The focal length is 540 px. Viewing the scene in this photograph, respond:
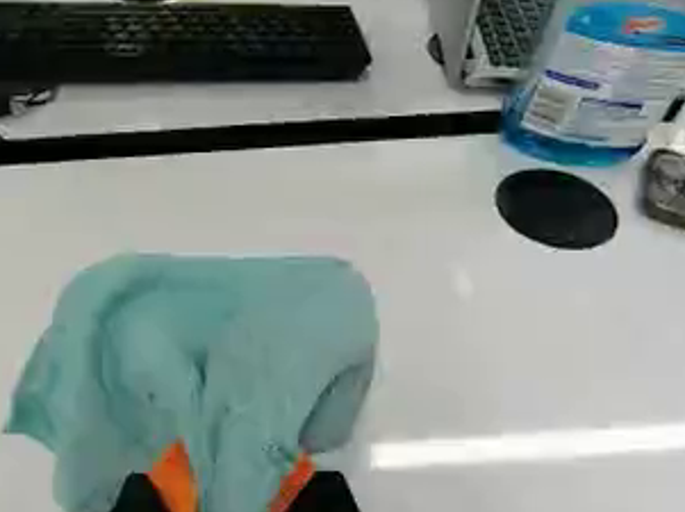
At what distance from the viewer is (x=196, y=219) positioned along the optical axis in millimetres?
416

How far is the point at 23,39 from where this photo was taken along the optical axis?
0.489 metres

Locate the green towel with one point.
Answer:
[230, 344]

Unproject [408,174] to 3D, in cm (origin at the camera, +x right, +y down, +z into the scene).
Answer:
(5.0, -6.4, 48.5)

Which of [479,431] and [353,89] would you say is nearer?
[479,431]

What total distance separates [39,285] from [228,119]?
230 mm

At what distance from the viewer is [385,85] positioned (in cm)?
56.3

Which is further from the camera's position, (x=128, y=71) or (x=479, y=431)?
(x=128, y=71)

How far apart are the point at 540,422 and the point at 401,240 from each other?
0.528ft

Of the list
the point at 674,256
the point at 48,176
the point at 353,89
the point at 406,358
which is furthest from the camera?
the point at 353,89

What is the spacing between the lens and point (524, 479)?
0.313 meters

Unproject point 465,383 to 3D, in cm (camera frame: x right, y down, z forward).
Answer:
(7.5, 8.0, 35.1)

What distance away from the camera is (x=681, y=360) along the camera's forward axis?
0.392m

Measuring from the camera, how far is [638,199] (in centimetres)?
49.7

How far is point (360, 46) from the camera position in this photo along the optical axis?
55.7 cm

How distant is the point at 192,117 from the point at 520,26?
0.333m

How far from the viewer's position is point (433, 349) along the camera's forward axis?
0.366 metres

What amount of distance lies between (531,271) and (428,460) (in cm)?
17.5
